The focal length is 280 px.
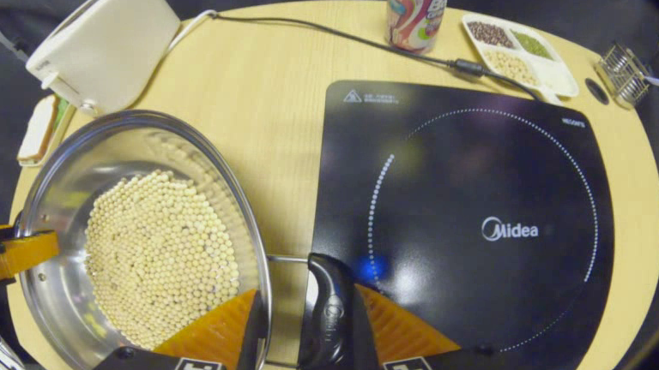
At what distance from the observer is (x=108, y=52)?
0.692 ft

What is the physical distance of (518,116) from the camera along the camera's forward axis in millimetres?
188

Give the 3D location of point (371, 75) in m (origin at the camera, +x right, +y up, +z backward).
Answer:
(0.048, 0.136, -0.281)

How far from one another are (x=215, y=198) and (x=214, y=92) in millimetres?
175

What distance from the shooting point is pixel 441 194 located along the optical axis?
0.577 ft

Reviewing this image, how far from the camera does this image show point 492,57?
26.2 centimetres

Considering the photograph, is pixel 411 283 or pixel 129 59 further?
pixel 129 59

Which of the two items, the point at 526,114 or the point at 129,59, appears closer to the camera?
the point at 526,114

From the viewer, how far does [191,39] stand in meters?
0.342

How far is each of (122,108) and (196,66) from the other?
0.402 ft

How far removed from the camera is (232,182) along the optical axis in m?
0.147

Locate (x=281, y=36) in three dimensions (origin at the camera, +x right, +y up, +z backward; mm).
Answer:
(-59, 229, -320)

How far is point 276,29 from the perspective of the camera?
0.327 meters

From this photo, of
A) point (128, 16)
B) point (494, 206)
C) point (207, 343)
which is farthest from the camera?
point (128, 16)

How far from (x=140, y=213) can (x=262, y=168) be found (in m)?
0.122

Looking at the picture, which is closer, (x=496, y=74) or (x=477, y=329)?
(x=477, y=329)

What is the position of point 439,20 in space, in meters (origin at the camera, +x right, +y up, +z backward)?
(0.128, 0.205, -0.235)

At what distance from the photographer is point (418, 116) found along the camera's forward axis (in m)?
0.199

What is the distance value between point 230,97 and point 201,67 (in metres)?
0.092

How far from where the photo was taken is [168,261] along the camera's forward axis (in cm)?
18.7

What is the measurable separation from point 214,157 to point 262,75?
19.2cm

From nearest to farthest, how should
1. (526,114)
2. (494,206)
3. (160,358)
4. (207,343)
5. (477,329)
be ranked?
1. (160,358)
2. (207,343)
3. (477,329)
4. (494,206)
5. (526,114)

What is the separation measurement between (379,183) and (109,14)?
1.235ft
